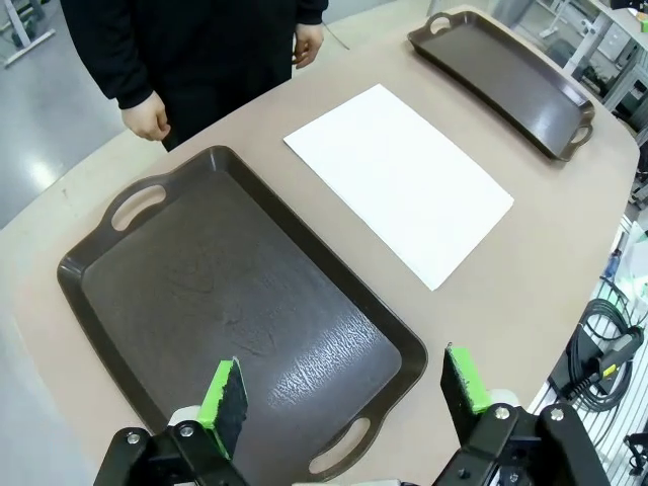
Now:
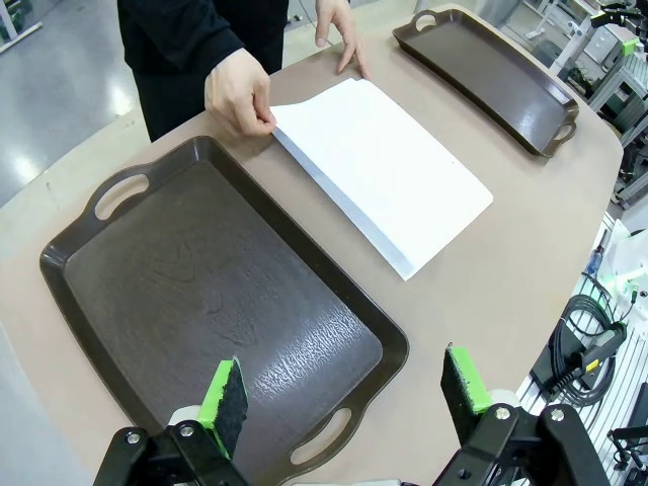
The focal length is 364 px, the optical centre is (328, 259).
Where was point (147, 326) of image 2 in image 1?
[166, 337]
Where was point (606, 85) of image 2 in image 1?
[621, 84]
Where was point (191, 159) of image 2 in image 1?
[208, 169]
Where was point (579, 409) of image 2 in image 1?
[595, 414]
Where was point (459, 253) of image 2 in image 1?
[477, 261]
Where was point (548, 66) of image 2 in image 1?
[562, 66]
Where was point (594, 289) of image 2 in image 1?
[612, 292]
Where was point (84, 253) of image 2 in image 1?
[102, 264]
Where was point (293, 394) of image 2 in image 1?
[311, 404]
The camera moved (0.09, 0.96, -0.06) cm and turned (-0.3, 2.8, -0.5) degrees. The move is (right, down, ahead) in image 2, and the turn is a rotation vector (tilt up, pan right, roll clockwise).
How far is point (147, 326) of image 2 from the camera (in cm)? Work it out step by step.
Same point in image 1: (166, 337)
Lens distortion: too large to triangulate
Depth ~ 37.9 cm
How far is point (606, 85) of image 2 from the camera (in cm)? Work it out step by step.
Same point in image 1: (621, 84)
Lens distortion: too large to triangulate
Depth ~ 143.7 cm
